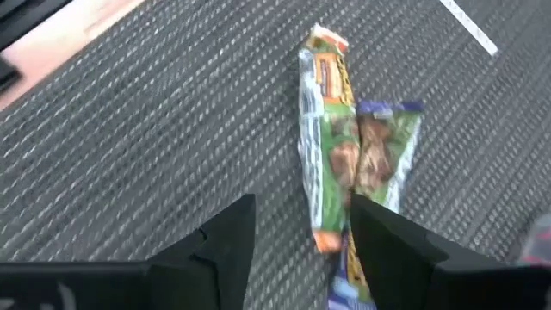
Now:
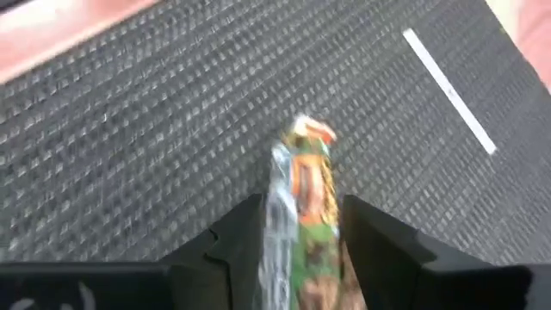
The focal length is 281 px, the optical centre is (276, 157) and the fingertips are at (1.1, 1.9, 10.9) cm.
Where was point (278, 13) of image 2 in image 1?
out of view
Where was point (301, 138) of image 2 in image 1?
[319, 39]
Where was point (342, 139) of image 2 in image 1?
[353, 49]
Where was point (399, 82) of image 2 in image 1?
[401, 0]
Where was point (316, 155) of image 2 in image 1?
[332, 54]
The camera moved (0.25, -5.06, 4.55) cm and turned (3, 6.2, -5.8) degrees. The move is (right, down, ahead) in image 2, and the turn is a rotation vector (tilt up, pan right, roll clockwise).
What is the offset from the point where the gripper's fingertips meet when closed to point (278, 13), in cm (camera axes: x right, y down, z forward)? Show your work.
Same point in image 1: out of view, so can't triangulate
Estimated depth ≈ 16.3 cm
Right of the camera = (x - centre x) · depth / focal length = (278 - 276) · 16.3 / 281 = 0.1 cm
Down from the camera = (y - centre y) · depth / focal length = (13 - 157) · 16.3 / 281 = -8.4 cm
Offset = (right, down, depth) - fingertips = (0.1, -8.4, 16.3) - (1.1, 1.9, 10.9) = (-1.0, -10.3, 5.4) cm
Would the fingertips close on that exact spot? no
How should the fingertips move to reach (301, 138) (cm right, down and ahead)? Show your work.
Same point in image 1: (319, 39)
Lens distortion: small
Without the rotation = (319, 39) rotated by (-3, -6.2, 5.8) degrees = (298, 61)
Disparity in y = 61 - 138 = -77 px
Pixels from centre = 61 - 157 = -96 px
Depth = (focal length · move down - pixels from centre · move ahead) / disparity = (281 · (-5.06) - (-96) · 4.55) / (-77) = (-1421.86 - (-436.8)) / (-77) = -985.06 / (-77) = 12.8 cm
Right of the camera = (x - centre x) · depth / focal length = (301 - 276) · 12.8 / 281 = 1.1 cm
Down from the camera = (y - centre y) · depth / focal length = (138 - 157) · 12.8 / 281 = -0.9 cm
Offset = (right, down, depth) - fingertips = (1.1, -0.9, 12.8) - (1.1, 1.9, 10.9) = (0.0, -2.8, 1.9) cm
Would the fingertips close on that exact spot? no
